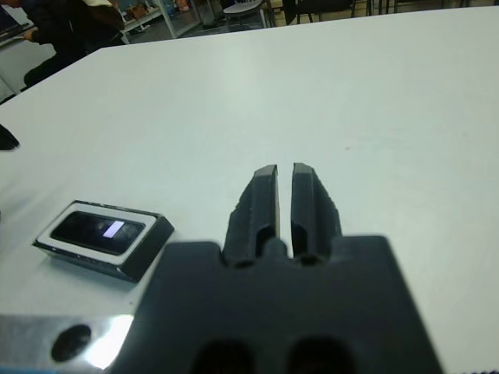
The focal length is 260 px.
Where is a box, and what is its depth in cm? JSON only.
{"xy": [129, 266], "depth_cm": 18.0}
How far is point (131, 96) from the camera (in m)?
0.454
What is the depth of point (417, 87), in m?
0.306
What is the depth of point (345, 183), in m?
0.220
